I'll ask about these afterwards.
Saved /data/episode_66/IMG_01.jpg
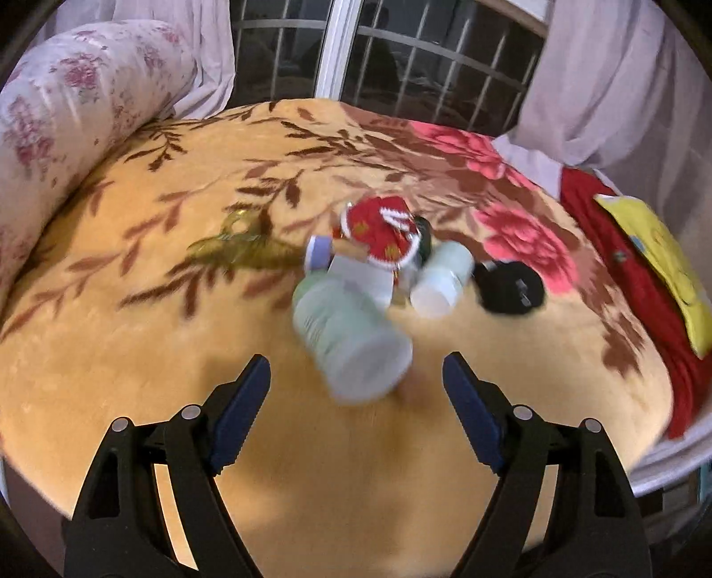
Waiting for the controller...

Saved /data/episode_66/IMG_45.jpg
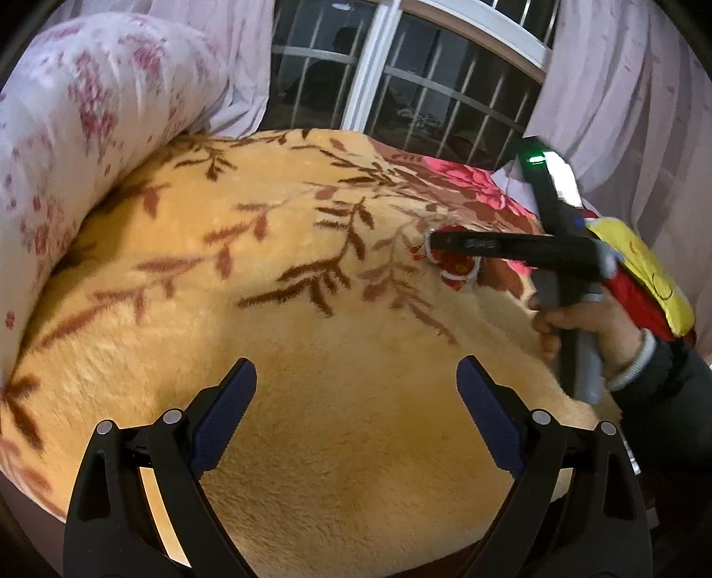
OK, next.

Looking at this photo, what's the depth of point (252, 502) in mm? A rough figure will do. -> 87
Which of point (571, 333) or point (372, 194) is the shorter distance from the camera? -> point (571, 333)
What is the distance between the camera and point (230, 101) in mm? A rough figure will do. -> 452
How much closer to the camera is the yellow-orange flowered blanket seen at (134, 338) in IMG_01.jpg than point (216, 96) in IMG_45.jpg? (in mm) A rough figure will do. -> 276
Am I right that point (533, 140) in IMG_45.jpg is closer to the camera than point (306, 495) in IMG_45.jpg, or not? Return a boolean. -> false
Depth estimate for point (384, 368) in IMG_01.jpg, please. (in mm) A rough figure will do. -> 130
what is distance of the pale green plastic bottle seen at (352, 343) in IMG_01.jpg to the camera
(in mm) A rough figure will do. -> 123
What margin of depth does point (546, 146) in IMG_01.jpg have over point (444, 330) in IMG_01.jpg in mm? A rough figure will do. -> 237
